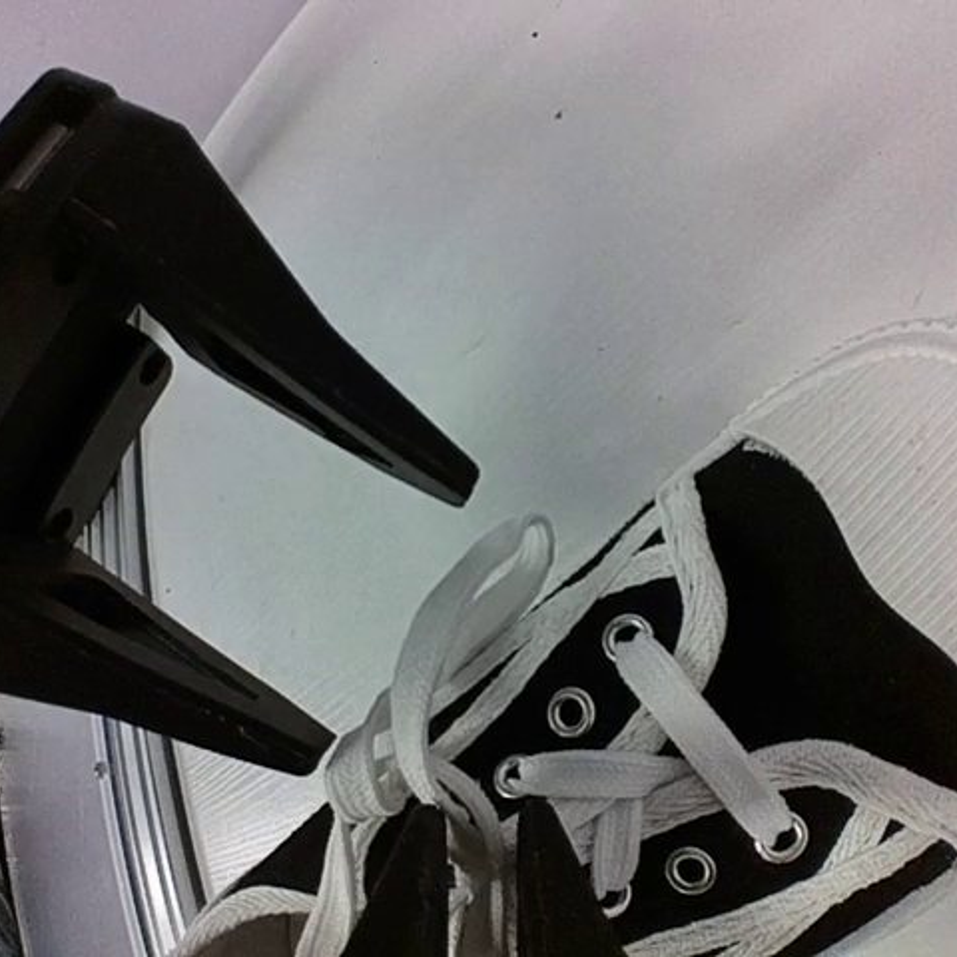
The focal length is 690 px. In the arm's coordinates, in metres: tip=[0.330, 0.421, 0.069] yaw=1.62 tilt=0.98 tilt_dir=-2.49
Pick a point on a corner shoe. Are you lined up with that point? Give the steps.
Corner shoe: pixel (828, 672)
Going straight down, the gripper lands at: (512, 820)
Offset right in the image ~ 0.043 m
Offset up in the image ~ 0.021 m
Image right, in the arm's axes = (cos(yaw), sin(yaw)) = (cos(1.62), sin(1.62)) = (-0.049, 0.999)
Image up, in the arm's axes = (-sin(yaw), cos(yaw)) = (-0.999, -0.049)
Move = offset right * image right + offset up * image up = 0.043 * (-0.049, 0.999) + 0.021 * (-0.999, -0.049) = (-0.023, 0.042) m
Goal = tip + move = (0.330, 0.421) + (-0.023, 0.042) = (0.307, 0.463) m
Length of the move = sqrt((-0.023)**2 + 0.042**2) = 0.048 m
Lined up (within 0.02 m)? 0.048 >= 0.02, so no
